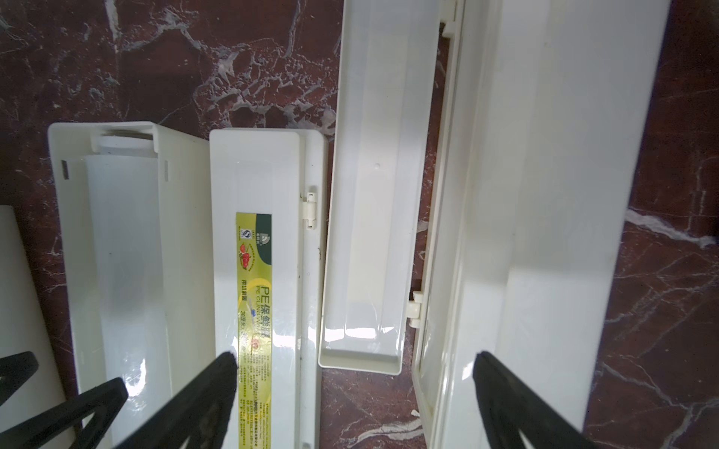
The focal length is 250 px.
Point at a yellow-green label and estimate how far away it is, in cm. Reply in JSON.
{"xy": [253, 225], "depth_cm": 20.5}
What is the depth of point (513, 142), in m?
0.118
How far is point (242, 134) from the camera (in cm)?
19.5
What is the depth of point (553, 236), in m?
0.125
